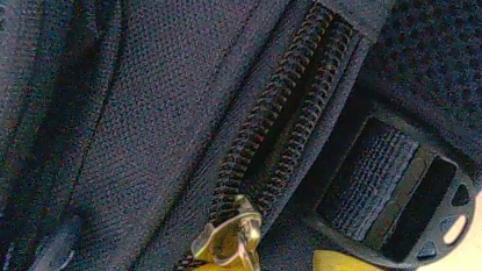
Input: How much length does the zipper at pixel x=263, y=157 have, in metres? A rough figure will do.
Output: 0.04 metres
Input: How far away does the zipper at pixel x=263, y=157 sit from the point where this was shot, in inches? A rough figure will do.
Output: 4 inches
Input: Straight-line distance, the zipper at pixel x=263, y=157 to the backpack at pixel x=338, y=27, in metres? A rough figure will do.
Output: 0.03 metres
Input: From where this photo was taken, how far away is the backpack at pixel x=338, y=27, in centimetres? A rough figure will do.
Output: 9 centimetres
